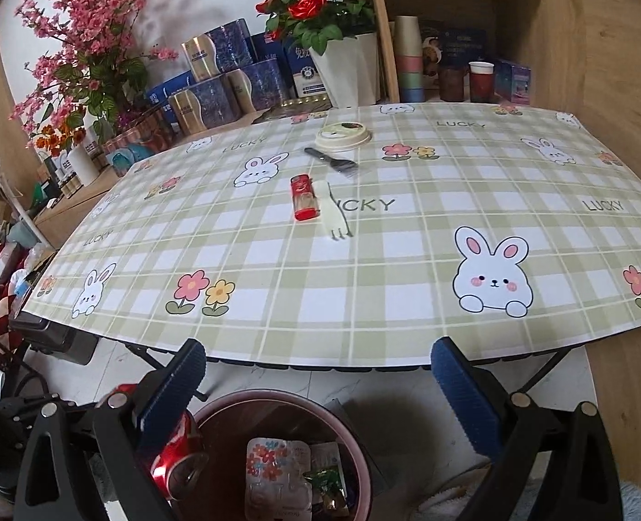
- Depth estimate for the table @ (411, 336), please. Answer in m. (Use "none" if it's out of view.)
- 0.182 m
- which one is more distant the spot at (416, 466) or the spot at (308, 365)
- the spot at (416, 466)
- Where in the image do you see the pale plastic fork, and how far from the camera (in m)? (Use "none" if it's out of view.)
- (333, 213), 0.293 m
